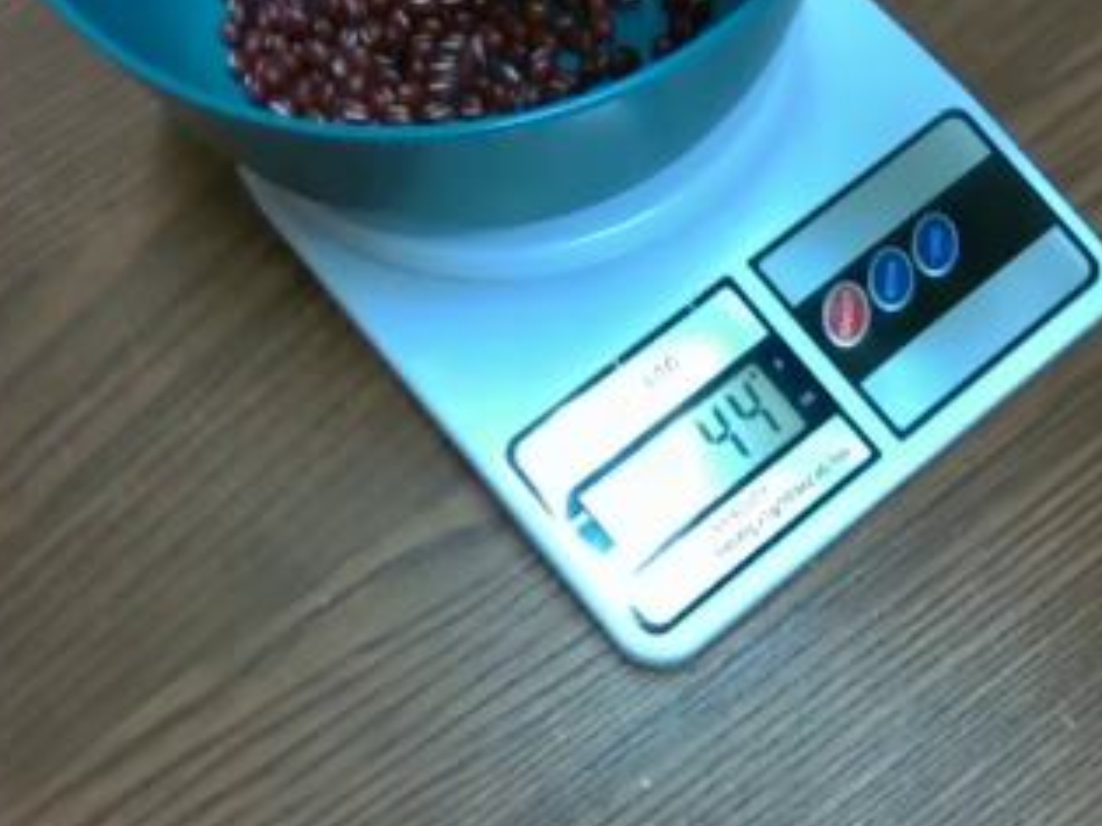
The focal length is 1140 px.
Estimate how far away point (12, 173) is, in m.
0.30
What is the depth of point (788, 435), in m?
0.26
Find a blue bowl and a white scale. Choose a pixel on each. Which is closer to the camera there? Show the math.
Blue bowl: at (484, 173), depth: about 20.5 cm
White scale: at (701, 358), depth: about 26.2 cm
Depths: 20.5 < 26.2
Answer: blue bowl
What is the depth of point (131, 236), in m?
0.29
